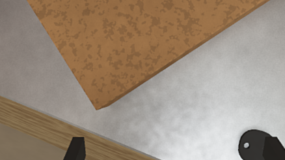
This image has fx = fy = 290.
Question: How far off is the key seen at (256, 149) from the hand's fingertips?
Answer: 97 mm

